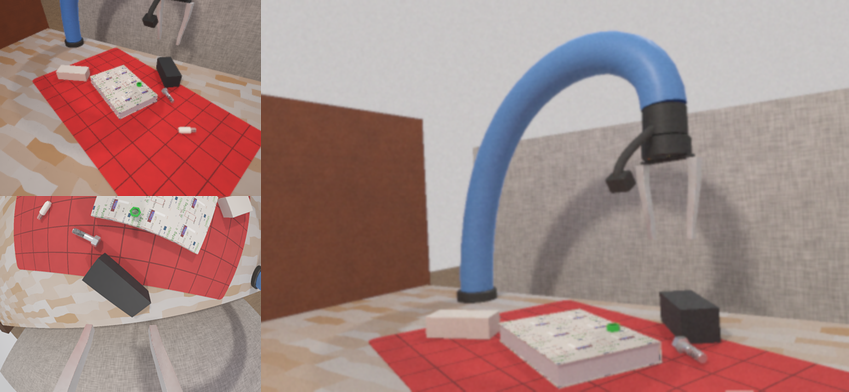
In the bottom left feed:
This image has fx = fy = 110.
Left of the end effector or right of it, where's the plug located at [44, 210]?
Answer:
left
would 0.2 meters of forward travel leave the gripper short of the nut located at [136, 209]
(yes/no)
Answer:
no
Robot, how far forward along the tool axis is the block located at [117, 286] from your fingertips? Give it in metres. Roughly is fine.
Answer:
0.09 meters
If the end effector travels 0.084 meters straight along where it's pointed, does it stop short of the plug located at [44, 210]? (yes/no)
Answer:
yes
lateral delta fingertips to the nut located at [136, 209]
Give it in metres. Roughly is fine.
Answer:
right by 0.02 meters
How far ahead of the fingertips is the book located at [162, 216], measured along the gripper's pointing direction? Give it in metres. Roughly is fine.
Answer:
0.12 meters
